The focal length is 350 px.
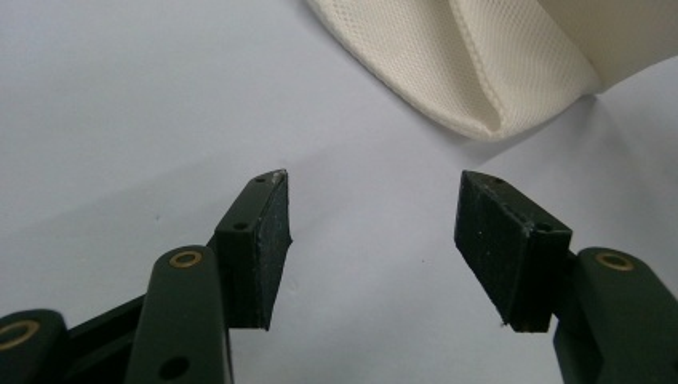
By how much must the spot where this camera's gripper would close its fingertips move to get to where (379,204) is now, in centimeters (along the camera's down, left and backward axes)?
(0.4, -1.0, -6.1)

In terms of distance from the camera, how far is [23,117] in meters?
0.133

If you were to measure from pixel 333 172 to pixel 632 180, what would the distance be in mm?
241

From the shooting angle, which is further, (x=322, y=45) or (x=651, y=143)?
(x=651, y=143)

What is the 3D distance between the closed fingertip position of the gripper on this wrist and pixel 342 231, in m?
0.052

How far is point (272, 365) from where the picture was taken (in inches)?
5.06

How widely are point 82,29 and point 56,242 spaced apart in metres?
0.098

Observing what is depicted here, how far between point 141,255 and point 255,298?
77mm

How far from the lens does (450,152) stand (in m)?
0.203

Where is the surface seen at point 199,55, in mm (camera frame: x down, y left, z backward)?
(-67, 69, -170)

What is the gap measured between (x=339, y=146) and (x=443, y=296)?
8.9 centimetres

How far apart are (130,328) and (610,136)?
1.093 ft

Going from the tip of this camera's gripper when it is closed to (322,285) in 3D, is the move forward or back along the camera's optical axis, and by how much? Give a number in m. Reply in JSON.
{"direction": "forward", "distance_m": 0.035}

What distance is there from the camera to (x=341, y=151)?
177 mm

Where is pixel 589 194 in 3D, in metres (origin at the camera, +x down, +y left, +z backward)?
(0.001, -0.171, -0.236)

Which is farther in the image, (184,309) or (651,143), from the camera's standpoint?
(651,143)

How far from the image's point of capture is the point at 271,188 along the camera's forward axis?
93mm

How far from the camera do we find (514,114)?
0.727 ft

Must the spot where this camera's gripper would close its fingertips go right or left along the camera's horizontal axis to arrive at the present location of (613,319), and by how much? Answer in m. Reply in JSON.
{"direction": "right", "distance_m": 0.034}

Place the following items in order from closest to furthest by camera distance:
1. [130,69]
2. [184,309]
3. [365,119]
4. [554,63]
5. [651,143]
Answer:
[184,309] < [130,69] < [365,119] < [554,63] < [651,143]

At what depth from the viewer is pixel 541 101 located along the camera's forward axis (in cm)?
23.7

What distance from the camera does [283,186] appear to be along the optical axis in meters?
0.101

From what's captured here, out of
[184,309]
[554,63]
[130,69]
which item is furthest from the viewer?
[554,63]

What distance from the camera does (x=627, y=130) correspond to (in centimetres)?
28.4

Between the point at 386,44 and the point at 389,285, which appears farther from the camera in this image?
the point at 386,44

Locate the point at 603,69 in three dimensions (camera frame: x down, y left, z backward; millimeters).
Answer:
(-90, -194, -252)
